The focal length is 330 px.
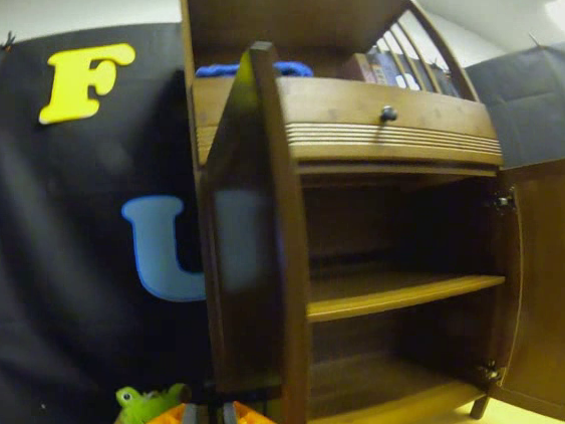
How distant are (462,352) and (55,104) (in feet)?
4.265

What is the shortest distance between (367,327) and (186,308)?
0.510 metres

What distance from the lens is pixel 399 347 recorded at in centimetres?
84.2

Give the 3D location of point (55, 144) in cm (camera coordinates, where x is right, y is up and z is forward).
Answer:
(-59.8, 23.7, 70.2)

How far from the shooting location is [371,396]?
0.604 m

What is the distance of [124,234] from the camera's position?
745 millimetres

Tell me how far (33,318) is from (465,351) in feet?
3.581

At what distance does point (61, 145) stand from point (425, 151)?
2.803 feet

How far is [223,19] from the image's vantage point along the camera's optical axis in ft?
2.434

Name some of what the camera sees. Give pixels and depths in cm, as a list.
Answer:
- green toy (148,403): 41.7 cm

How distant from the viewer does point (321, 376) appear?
0.735 metres

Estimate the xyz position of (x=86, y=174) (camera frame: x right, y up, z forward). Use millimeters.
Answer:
(-503, 129, 726)

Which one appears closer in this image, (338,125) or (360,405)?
(338,125)

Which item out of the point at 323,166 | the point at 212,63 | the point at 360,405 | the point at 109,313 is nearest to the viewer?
the point at 323,166

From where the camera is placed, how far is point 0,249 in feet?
1.940

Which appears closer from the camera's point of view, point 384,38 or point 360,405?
point 360,405

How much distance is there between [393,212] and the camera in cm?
84.4

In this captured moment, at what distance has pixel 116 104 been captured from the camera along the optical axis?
787 millimetres
